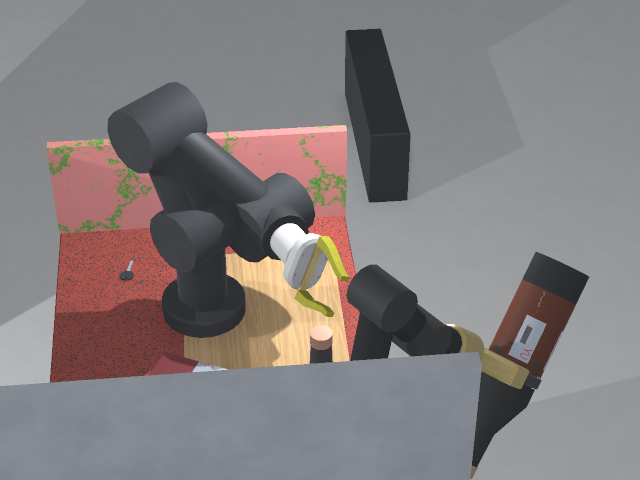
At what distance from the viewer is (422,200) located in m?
3.956

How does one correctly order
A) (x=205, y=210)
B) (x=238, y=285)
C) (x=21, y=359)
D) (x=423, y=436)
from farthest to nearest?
(x=21, y=359), (x=238, y=285), (x=205, y=210), (x=423, y=436)

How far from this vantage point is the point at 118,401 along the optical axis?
1327 millimetres

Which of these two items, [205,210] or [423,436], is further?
[205,210]

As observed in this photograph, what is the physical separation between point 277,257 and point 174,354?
0.742 feet

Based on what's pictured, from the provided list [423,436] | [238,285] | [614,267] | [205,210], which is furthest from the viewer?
[614,267]

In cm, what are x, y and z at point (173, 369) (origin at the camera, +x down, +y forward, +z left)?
(20.4, 213.9, 23.0)

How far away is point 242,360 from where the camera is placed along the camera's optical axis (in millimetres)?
2190

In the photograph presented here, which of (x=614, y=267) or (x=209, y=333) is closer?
(x=209, y=333)

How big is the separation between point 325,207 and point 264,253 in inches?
17.05

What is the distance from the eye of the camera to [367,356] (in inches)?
59.33

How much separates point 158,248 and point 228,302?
0.158 meters

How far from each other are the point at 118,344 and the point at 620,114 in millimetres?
2517

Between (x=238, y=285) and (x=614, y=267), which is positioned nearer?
(x=238, y=285)

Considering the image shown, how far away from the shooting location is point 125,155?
2.110 meters

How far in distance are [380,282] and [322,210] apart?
3.593 ft

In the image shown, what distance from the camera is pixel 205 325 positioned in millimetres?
2211

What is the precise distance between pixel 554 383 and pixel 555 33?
5.697 feet

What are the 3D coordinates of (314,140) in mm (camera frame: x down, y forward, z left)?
(-180, 2459, 10)

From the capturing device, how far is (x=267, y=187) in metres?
2.166

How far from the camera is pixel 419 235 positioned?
3.827m

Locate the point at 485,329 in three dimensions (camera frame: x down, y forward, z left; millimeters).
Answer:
(232, 3520, -428)

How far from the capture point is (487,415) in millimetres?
1737
